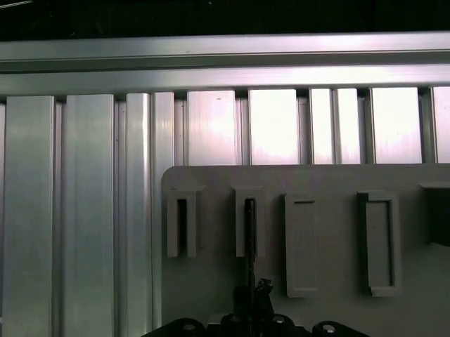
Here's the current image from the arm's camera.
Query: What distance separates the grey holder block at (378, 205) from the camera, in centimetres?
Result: 16.1 centimetres
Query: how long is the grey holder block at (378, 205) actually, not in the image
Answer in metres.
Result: 0.059 metres
